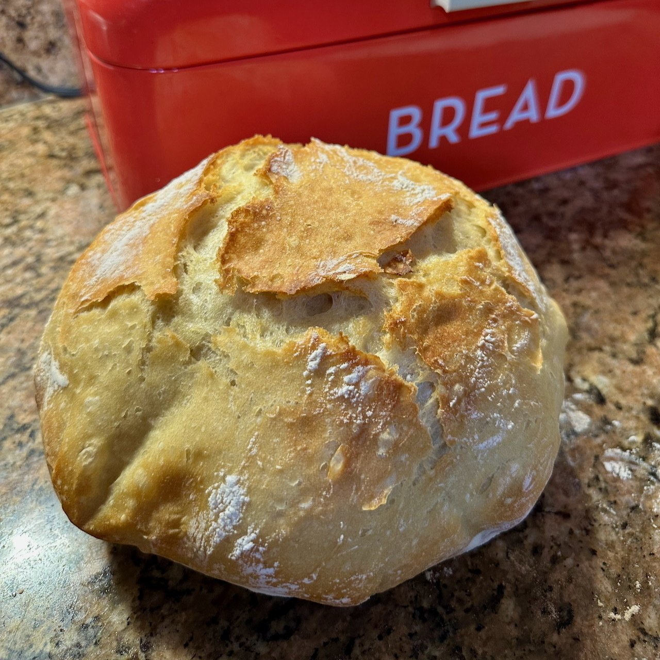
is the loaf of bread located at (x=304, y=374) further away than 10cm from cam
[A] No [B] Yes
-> B
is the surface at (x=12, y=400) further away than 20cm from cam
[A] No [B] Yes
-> B
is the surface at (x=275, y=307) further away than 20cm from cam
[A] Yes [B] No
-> A
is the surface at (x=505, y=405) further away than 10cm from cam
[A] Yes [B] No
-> A
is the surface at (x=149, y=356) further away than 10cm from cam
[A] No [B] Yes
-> B
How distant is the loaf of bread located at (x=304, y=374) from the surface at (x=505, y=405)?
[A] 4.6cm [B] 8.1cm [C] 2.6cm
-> B
